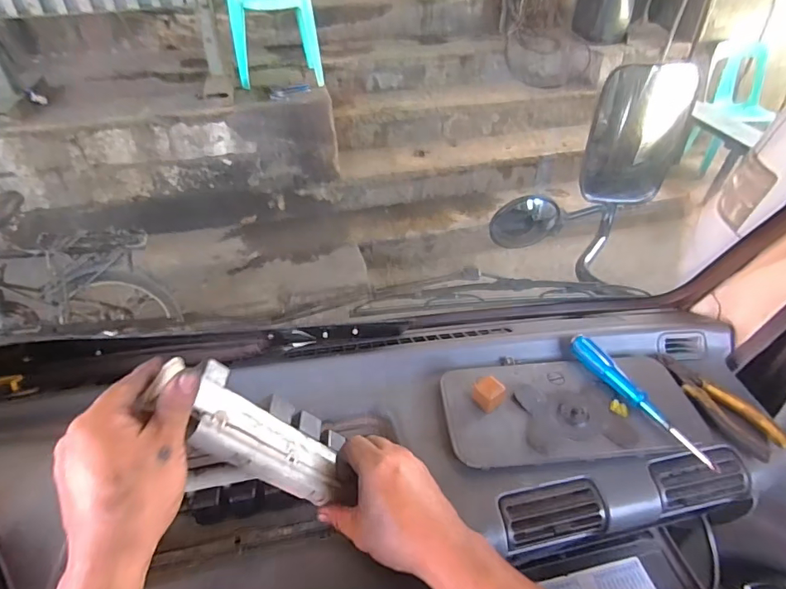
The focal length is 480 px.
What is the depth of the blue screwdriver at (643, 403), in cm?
54.6
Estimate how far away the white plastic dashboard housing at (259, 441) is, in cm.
45.2
